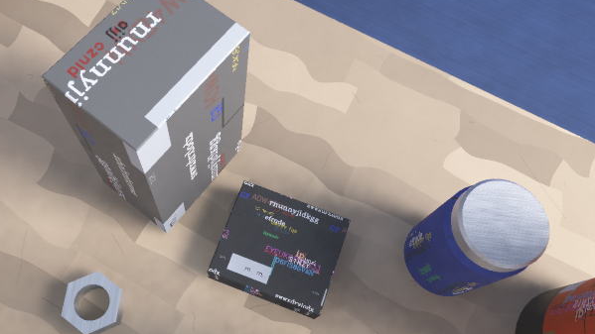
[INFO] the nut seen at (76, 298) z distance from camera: 40 cm
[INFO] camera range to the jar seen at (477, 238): 35 cm
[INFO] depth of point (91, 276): 40 cm
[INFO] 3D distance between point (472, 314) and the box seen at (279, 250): 16 cm
